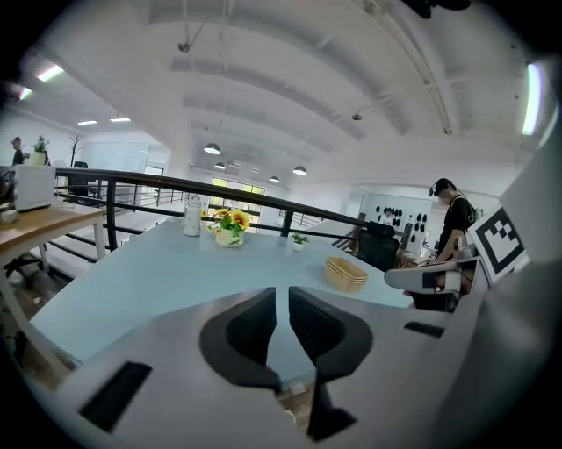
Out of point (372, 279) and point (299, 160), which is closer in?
point (372, 279)

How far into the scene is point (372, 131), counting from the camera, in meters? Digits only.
2.92

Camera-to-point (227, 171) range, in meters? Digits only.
6.11

